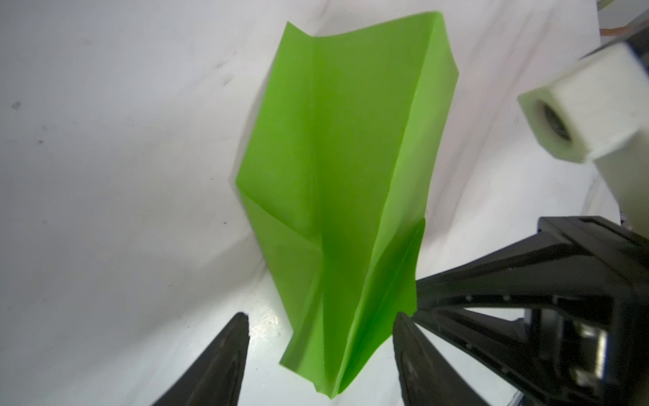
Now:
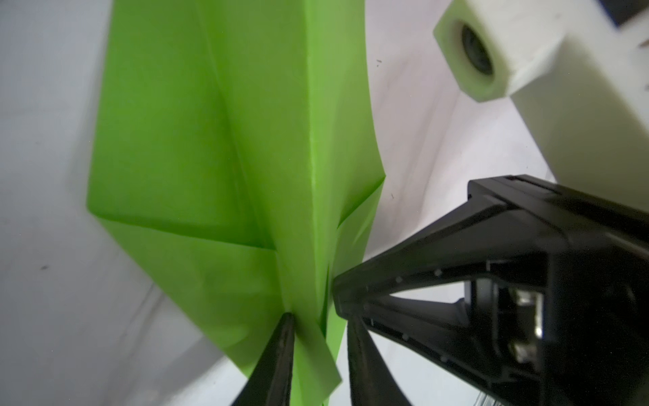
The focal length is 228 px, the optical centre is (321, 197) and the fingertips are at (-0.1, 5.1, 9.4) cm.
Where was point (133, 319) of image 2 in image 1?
[251, 273]
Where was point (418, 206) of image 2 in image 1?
[450, 219]
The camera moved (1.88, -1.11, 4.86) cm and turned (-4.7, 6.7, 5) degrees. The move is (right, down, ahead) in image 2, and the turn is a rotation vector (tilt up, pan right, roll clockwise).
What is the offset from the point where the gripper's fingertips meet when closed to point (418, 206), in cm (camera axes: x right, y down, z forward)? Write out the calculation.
Match in image 1: (450, 219)
Lens distortion: small, but non-square pixels can throw off triangulation
Depth ≈ 16.0 cm
Right of the camera = (x - centre x) · depth / focal length = (418 - 321) · 16.0 / 228 = 6.8 cm
Down from the camera = (y - centre y) · depth / focal length = (206 - 197) · 16.0 / 228 = 0.6 cm
Offset = (right, down, depth) - fingertips = (6.8, 0.6, 16.0) - (-0.1, 5.1, 9.4) = (6.9, -4.5, 6.6) cm
Is that point where the fingertips would close? no
